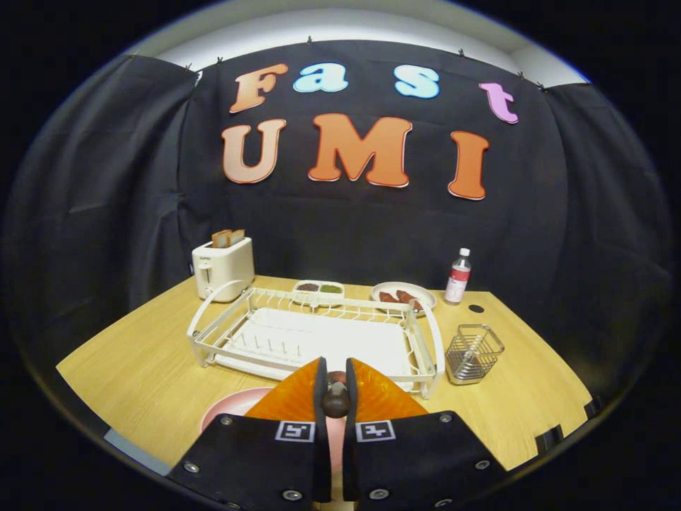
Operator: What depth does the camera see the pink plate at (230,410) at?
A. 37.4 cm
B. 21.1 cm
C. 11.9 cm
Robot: B
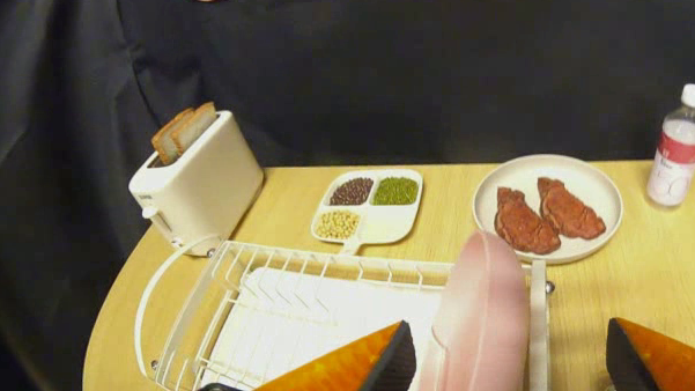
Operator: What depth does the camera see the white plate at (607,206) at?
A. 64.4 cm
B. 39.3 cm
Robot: B
